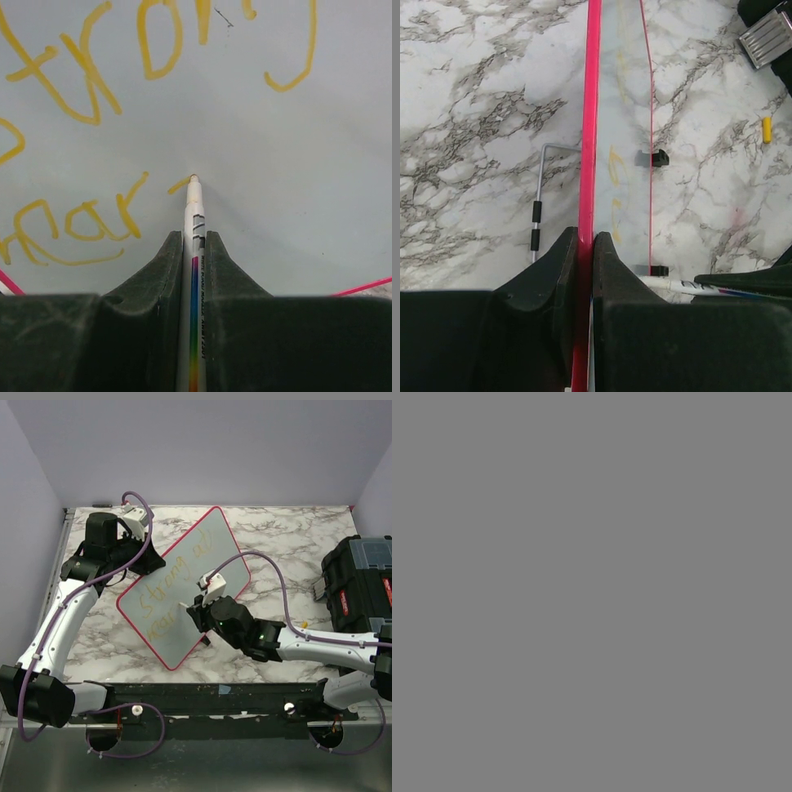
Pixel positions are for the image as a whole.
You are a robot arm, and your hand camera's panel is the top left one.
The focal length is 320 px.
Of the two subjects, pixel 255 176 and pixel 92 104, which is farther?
pixel 255 176

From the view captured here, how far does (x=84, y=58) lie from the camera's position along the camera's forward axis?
14.4cm

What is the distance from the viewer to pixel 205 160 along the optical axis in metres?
0.179

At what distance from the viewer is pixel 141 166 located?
177 mm

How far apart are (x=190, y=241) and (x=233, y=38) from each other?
0.306 ft

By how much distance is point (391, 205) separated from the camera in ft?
0.700

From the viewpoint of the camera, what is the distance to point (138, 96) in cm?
15.6

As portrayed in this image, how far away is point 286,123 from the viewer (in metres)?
0.171

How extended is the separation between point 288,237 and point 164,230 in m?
0.085

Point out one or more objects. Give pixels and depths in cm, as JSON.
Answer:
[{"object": "whiteboard", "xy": [339, 164], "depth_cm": 19.0}, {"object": "marker", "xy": [194, 208], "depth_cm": 15.5}]

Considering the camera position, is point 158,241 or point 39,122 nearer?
point 39,122

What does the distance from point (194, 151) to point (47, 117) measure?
7.4 cm

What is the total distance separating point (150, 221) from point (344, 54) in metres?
0.139

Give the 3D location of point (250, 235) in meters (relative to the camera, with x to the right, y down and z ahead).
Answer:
(0.037, 0.027, 0.214)

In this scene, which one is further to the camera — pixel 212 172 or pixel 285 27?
pixel 212 172

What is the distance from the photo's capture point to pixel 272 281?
242 millimetres

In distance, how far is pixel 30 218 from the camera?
0.188m

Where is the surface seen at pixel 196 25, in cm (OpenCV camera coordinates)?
(0.0, -7.5, 14.1)
